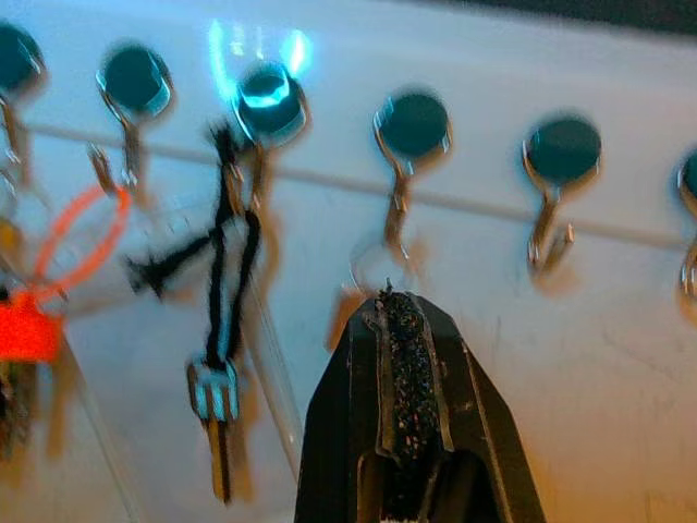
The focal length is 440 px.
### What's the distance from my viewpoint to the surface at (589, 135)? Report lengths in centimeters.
Roughly 11.9 centimeters.

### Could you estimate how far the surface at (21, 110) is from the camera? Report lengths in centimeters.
I'd estimate 13.5 centimeters.

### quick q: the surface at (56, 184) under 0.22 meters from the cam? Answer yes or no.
yes

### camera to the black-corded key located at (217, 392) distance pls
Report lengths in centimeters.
The camera is 12.8 centimeters from the black-corded key located at (217, 392).

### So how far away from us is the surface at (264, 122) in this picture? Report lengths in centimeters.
It's 12.6 centimeters away.

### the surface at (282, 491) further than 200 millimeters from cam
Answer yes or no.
no

